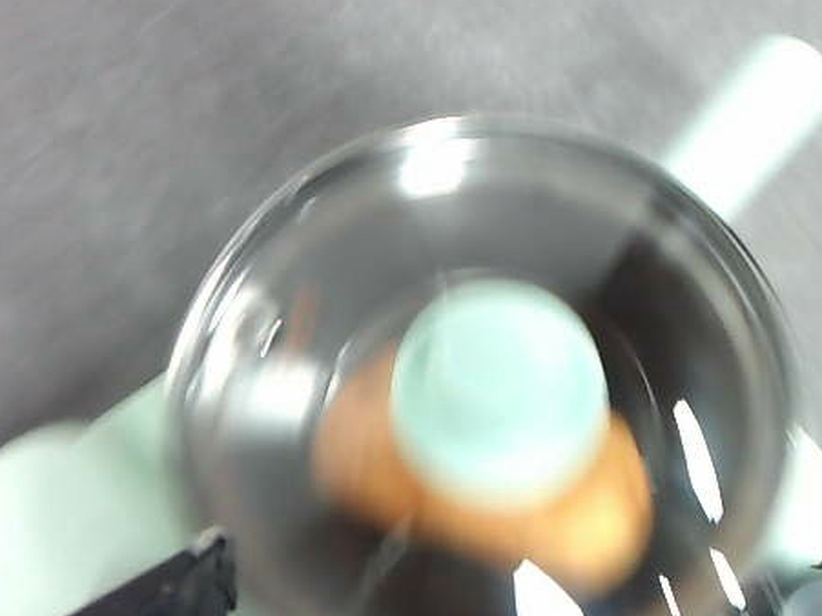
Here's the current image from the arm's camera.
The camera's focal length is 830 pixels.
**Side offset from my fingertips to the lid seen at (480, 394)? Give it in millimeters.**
12 millimeters to the left

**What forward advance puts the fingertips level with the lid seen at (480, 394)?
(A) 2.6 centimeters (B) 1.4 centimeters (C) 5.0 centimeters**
(C)

